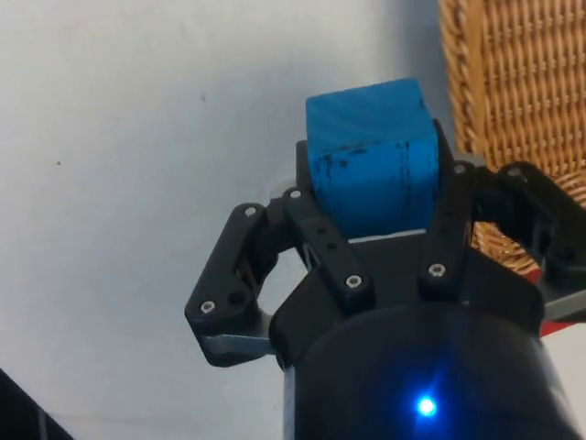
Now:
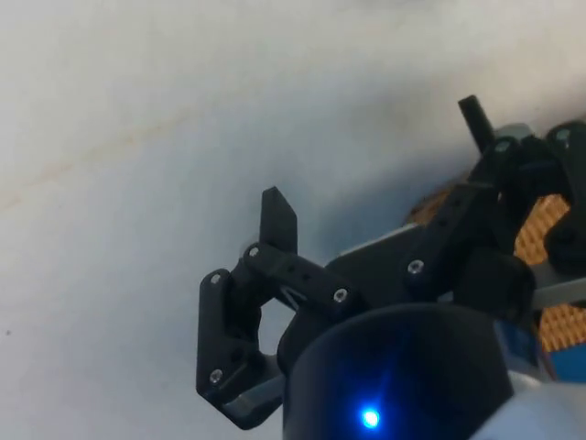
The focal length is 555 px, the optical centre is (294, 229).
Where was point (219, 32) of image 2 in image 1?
out of view
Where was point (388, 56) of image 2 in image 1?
out of view
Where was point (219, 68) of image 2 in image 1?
out of view
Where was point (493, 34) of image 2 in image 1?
out of view
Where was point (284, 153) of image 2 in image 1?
out of view
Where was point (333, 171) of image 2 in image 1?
out of view
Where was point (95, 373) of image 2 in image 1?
out of view
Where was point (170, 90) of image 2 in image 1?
out of view
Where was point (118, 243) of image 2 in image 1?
out of view
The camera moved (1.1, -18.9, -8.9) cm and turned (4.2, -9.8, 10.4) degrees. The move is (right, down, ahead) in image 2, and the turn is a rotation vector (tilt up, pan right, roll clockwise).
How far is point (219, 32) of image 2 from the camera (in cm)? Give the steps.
In image 1: out of view, so can't triangulate
Estimated depth ≈ 27.2 cm
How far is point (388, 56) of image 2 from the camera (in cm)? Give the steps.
In image 1: out of view, so can't triangulate
Estimated depth ≈ 28.0 cm
